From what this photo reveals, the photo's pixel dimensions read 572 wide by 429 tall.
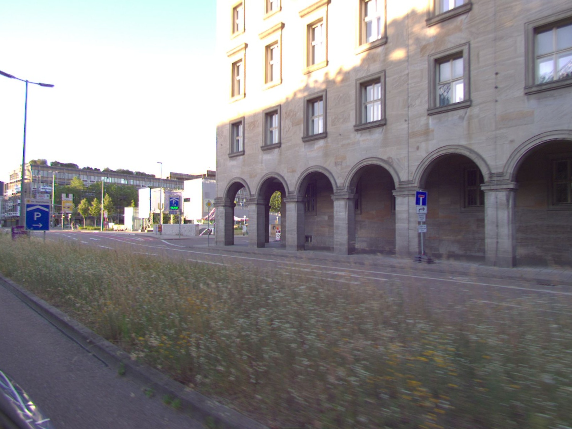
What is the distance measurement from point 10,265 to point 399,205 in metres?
17.2

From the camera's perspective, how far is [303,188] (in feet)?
68.9

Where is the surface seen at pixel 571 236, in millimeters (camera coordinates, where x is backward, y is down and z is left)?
(-14481, 877, -11851)

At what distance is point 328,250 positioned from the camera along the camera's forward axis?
22012mm

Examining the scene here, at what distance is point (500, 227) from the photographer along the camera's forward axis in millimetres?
13253

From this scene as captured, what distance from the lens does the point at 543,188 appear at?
1513 centimetres

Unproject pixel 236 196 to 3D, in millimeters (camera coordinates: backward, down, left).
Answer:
(-27426, -1319, 3742)

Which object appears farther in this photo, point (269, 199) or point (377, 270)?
point (269, 199)

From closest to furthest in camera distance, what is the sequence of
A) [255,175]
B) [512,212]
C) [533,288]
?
[533,288] < [512,212] < [255,175]

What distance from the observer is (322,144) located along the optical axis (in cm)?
1951

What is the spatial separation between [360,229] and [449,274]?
29.6 feet

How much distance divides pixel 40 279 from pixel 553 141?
51.2ft

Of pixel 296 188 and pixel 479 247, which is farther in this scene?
pixel 296 188

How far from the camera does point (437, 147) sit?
15036 millimetres

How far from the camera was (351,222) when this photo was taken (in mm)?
18448

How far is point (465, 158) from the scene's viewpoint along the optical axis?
17.5 m

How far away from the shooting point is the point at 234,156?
25.0m

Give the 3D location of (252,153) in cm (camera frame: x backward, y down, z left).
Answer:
(-2382, -396, 217)

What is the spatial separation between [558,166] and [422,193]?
20.7ft

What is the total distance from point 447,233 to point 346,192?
18.1 feet

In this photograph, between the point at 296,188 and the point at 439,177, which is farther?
the point at 296,188

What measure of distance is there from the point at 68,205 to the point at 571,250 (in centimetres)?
9006

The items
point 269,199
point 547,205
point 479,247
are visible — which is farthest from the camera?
point 269,199
